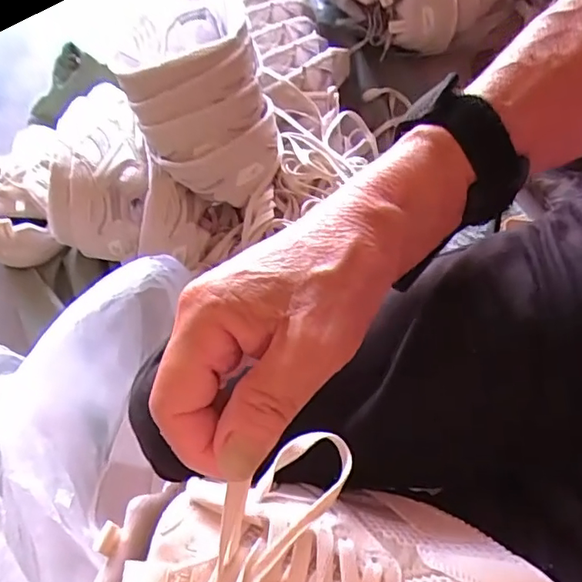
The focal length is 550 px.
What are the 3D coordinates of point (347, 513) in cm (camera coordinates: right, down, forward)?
(2.8, 11.1, 27.3)

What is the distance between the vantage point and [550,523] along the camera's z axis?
0.870 ft

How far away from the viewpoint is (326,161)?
2.140 ft

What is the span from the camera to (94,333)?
1.978 ft

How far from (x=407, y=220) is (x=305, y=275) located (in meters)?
0.050

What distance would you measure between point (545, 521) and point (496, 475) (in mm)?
29

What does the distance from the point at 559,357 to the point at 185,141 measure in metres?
0.434

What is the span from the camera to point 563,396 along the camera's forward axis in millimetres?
282

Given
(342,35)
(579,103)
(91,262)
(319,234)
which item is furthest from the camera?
(342,35)

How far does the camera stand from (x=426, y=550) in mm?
261

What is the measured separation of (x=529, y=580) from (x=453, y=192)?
17.3 centimetres

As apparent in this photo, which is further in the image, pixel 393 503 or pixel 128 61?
pixel 128 61

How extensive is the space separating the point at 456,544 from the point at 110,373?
0.464 meters

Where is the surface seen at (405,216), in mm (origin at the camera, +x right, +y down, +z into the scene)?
(44, -29, 211)

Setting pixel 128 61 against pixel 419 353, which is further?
pixel 128 61

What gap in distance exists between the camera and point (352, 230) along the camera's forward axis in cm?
20.2

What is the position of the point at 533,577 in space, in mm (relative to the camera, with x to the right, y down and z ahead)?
(108, 128, 244)

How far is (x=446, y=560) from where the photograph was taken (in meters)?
0.255

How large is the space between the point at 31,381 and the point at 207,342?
461 mm

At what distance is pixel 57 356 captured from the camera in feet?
1.920

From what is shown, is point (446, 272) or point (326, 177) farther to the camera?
point (326, 177)

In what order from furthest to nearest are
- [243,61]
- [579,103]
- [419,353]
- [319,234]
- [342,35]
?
[342,35], [243,61], [419,353], [579,103], [319,234]

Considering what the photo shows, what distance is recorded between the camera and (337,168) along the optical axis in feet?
2.148
